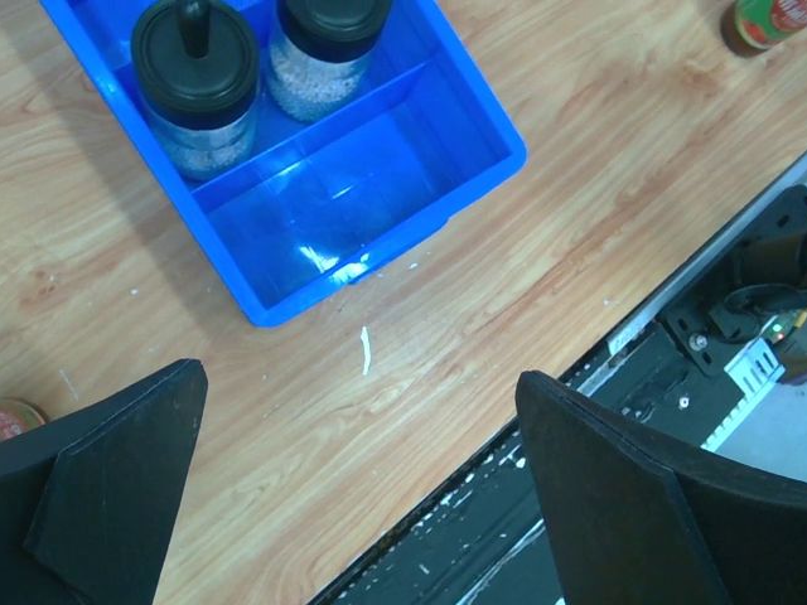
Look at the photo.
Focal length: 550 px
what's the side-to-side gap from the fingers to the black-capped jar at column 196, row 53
The side offset from the fingertips to the black-capped jar at column 196, row 53 works out to 0.081 m to the left.
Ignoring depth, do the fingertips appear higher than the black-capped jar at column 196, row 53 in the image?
No.
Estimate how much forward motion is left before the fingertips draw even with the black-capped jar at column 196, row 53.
For the fingertips to be even with the black-capped jar at column 196, row 53, the arm must advance 0.175 m.
